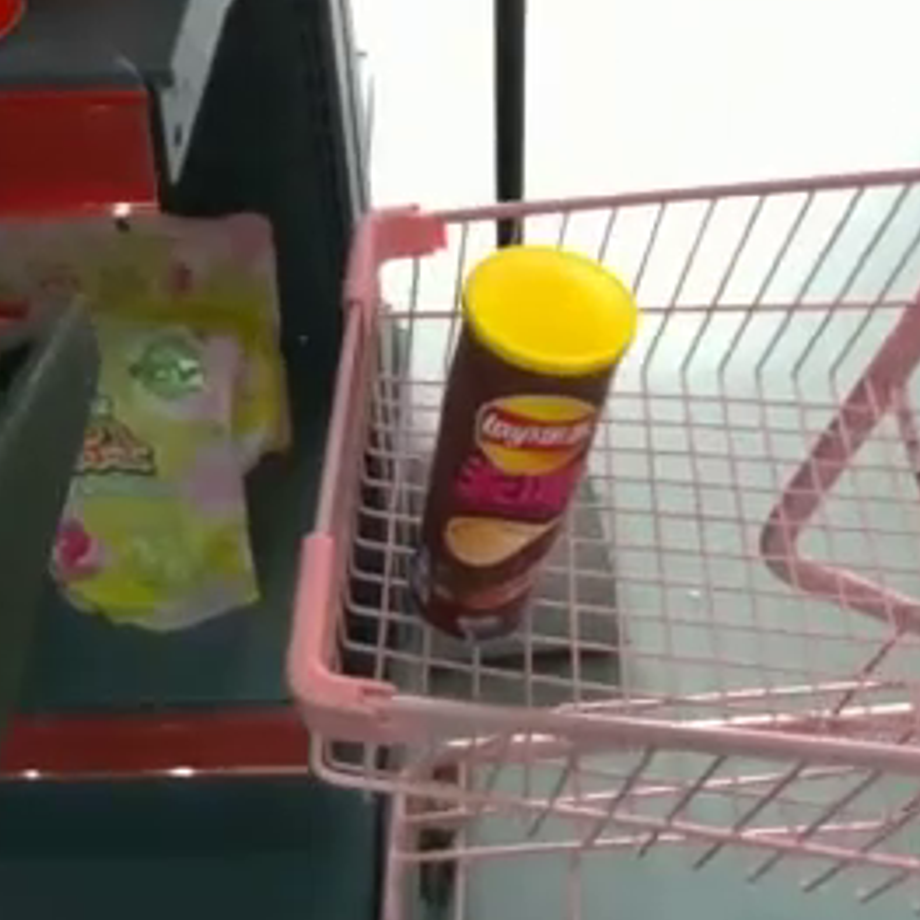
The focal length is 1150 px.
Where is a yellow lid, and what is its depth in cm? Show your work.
Location: (543, 295)
Edges: (467, 294), (636, 328)
Size in the image = sqrt((636 - 467)^2 + (328 - 294)^2) = 172 px
True size ≈ 6.8 cm
Distance from the camera = focal length * true size / size in the image = 1150 * 6.8 / 172 = 45.5 cm
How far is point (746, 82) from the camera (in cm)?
215.6
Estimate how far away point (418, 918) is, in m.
0.98
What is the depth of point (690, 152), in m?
2.02
